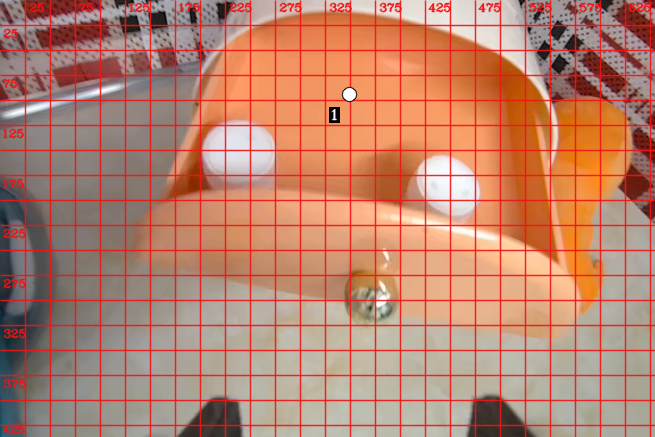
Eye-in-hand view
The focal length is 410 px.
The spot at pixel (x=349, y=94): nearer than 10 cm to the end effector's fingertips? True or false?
False.
